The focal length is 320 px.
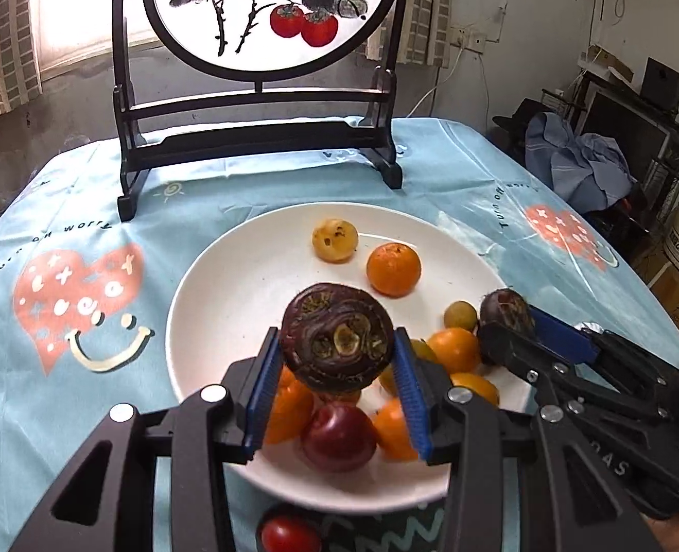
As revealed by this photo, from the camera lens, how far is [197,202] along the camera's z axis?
0.321m

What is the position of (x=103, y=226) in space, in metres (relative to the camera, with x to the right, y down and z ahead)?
(-0.264, -0.050, 0.278)

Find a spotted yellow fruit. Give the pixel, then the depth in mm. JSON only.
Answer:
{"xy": [334, 241], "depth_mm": 260}

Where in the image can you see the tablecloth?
[53,391]

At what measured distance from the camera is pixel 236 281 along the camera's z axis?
0.794 feet

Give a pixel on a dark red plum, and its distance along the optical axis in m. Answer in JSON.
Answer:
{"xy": [338, 437], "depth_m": 0.140}

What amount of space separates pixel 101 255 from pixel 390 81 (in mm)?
397

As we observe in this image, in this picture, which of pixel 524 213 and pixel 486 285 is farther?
pixel 524 213

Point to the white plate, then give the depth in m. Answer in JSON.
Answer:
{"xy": [212, 308], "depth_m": 0.217}

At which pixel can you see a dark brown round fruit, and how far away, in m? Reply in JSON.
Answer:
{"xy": [337, 339], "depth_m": 0.107}

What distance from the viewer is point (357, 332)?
10.9 cm

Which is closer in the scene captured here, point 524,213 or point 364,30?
point 364,30

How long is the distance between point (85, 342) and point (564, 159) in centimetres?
123.3

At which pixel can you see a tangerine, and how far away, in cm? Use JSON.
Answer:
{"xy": [394, 270], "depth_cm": 24.3}

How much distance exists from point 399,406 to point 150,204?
1.105 feet

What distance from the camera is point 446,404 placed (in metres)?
0.075

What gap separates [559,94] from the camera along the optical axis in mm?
985

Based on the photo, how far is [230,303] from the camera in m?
0.230

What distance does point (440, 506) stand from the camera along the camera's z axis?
14.8 cm

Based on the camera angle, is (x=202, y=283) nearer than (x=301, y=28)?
Yes

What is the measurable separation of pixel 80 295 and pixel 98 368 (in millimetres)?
81

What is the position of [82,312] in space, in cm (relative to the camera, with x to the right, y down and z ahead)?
(-21.7, 3.6, 20.2)

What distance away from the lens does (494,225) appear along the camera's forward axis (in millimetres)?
347
